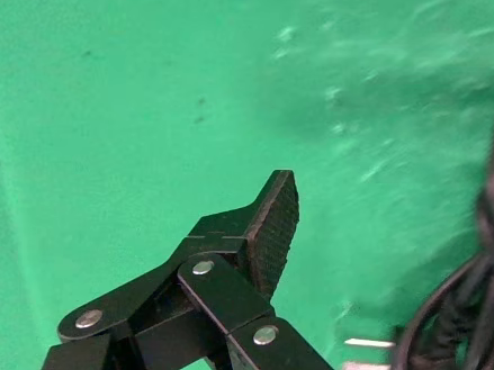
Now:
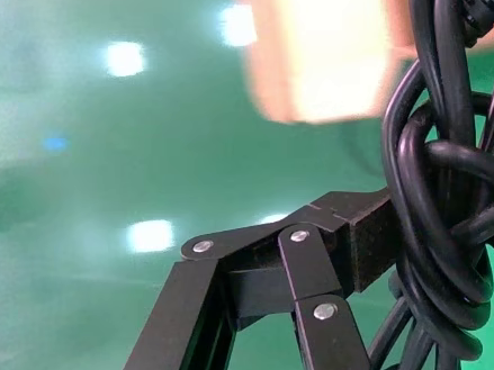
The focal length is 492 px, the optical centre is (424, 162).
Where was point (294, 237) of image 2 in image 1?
on the gripper
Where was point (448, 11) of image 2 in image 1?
moved
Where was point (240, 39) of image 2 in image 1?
out of view
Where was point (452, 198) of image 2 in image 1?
moved
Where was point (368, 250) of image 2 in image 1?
on the gripper
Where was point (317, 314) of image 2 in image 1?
on the gripper
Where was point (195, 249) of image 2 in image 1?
on the gripper
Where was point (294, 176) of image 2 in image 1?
out of view
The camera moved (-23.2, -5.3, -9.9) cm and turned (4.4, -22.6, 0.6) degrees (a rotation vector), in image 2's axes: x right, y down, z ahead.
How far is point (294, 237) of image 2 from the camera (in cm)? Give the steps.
In image 1: it moves with the camera, so can't triangulate
Depth by eye: about 11.8 cm
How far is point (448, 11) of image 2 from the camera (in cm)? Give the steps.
In image 1: it moved, so can't triangulate
Depth by eye: about 13.0 cm
